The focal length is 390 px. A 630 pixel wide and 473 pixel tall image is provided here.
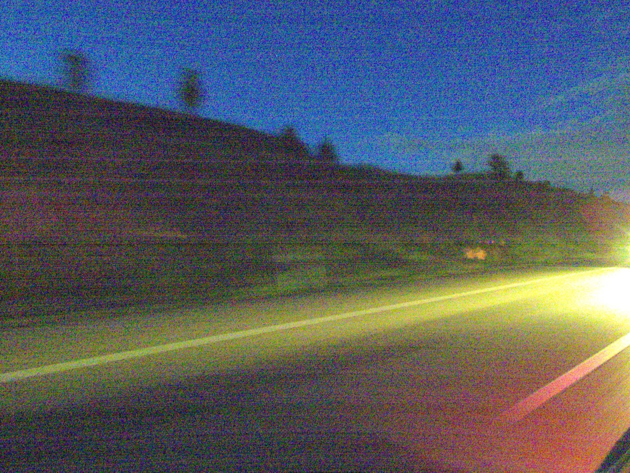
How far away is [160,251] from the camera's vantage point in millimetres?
12942

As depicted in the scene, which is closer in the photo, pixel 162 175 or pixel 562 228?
pixel 162 175

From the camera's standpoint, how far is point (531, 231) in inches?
1264

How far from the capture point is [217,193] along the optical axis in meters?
18.1

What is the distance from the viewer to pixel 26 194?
12899 mm

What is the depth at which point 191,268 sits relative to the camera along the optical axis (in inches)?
497

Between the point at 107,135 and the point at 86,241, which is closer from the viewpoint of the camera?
the point at 86,241

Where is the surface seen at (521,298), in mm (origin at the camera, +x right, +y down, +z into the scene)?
(4816, 1393, 8945)

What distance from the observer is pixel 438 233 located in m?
23.7

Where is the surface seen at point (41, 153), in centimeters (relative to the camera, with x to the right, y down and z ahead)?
(-1061, -308, 1554)

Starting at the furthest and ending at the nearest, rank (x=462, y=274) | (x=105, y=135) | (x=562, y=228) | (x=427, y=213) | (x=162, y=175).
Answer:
(x=562, y=228), (x=427, y=213), (x=105, y=135), (x=162, y=175), (x=462, y=274)

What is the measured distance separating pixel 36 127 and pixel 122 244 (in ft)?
28.1

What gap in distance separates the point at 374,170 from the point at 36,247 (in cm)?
2376

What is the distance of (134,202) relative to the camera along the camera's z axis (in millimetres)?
14934

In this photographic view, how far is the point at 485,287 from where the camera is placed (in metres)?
11.0

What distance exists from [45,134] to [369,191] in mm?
17561

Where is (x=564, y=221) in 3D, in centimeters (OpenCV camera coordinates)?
(2668, -153, 4081)

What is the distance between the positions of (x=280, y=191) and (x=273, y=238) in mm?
5061

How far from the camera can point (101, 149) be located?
54.9 ft

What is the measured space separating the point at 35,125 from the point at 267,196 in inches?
406

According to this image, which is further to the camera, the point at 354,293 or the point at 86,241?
the point at 86,241

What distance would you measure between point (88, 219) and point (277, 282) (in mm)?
6711

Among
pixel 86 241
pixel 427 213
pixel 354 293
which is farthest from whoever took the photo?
pixel 427 213
